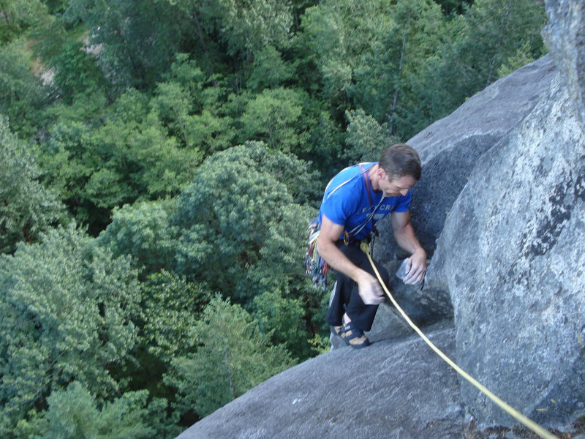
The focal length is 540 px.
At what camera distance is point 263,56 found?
85.9ft

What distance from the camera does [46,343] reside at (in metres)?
15.0

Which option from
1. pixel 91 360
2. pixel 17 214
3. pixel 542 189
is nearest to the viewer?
pixel 542 189

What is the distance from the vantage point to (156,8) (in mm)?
27188

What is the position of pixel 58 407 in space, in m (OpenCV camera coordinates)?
(-5.36, 4.32, 12.34)

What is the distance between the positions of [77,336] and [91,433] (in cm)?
344

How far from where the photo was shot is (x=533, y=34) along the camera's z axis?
61.3ft

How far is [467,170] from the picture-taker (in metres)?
5.42

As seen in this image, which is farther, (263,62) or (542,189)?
(263,62)

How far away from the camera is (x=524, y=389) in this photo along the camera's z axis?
3.46 metres

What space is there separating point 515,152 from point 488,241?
2.26 ft

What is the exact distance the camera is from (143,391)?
14297mm

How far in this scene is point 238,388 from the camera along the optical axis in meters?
13.4

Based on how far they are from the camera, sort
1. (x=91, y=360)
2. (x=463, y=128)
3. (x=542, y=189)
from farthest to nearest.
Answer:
(x=91, y=360)
(x=463, y=128)
(x=542, y=189)

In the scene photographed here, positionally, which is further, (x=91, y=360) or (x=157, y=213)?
(x=157, y=213)

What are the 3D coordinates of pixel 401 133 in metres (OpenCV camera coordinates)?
(4.87, -3.83, 23.97)

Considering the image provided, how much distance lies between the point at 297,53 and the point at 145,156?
1025cm

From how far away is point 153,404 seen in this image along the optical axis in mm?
14875

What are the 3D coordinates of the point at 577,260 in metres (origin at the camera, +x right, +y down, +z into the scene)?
(1.74, 0.25, 3.28)

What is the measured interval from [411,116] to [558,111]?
65.0 feet

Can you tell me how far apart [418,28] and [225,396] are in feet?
56.0

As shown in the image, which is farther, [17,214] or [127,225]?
[17,214]

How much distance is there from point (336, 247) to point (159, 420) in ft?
41.4
